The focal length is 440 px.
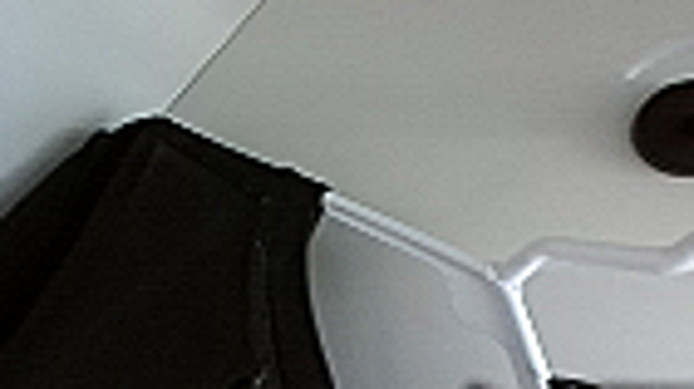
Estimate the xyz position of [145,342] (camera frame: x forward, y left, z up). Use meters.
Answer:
(0.232, 0.109, -0.080)

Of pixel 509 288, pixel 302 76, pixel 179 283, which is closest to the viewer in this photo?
pixel 509 288

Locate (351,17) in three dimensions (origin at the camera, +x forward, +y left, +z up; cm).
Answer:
(32.4, -0.3, 12.9)

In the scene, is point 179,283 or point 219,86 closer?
point 179,283

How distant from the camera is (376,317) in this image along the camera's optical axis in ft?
0.85

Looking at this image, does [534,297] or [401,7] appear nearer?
[534,297]

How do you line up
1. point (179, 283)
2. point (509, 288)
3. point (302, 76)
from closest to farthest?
point (509, 288), point (179, 283), point (302, 76)

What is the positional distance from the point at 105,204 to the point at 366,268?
176 millimetres

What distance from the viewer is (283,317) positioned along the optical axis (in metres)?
0.20

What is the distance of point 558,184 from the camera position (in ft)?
0.81

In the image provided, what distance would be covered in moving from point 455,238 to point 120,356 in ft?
0.65

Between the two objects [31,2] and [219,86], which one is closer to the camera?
[31,2]

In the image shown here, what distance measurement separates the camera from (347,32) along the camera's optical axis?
32.1 cm

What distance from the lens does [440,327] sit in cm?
24.8

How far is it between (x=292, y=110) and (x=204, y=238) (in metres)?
0.12

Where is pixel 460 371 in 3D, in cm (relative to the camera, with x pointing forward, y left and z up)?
(23.8, -6.0, -9.5)

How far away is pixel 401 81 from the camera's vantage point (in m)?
0.29

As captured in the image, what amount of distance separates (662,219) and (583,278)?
47mm

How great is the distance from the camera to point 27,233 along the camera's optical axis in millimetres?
279

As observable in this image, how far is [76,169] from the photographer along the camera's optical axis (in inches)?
11.58

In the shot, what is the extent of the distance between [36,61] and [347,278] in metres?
0.24

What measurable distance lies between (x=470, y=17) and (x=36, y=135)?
0.999 feet

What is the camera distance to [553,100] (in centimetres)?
25.8
